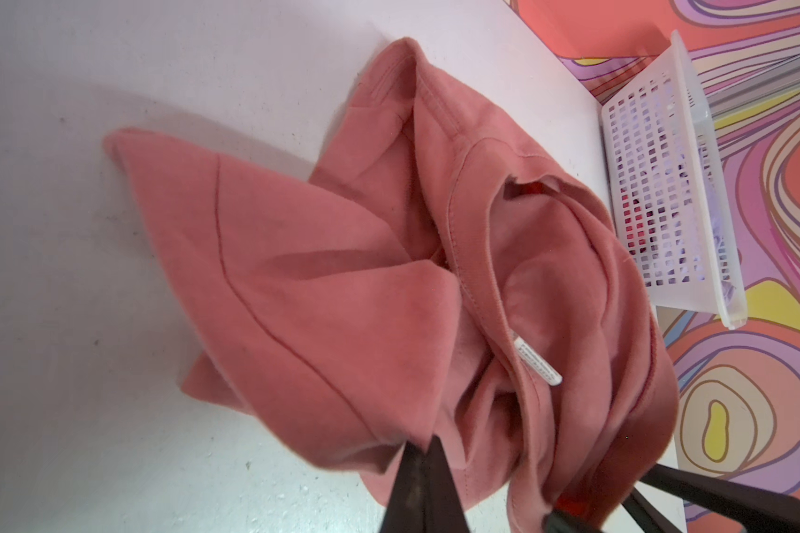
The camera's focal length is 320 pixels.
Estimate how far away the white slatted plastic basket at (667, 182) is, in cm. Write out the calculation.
Real span: about 30.2 cm
Edge pixels: (644, 69), (690, 309)
Span in the image = sqrt((690 - 644)^2 + (309 - 69)^2) = 244 px
Distance from the camera = focal length * real span / span in the image = 320 * 30.2 / 244 = 39.6 cm
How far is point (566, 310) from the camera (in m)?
0.173
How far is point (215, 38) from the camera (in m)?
0.143
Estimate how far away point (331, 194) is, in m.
0.152
